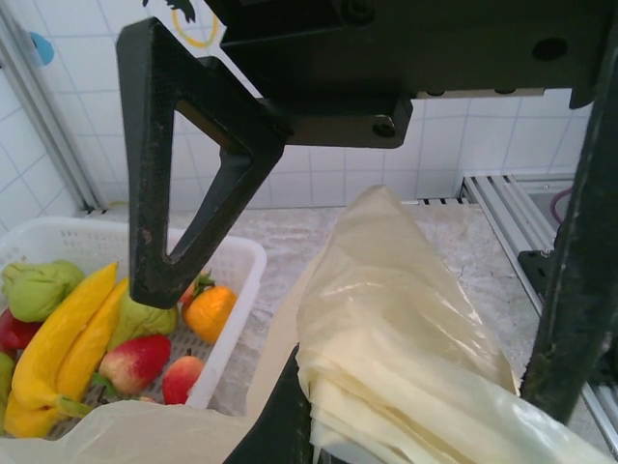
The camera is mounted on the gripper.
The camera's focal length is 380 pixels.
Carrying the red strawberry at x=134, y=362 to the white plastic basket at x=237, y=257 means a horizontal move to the right in the frame.
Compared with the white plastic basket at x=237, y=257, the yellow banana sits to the left in the photo.
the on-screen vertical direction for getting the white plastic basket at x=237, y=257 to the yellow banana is down
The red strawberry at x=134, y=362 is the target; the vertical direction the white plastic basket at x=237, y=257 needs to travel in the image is down.
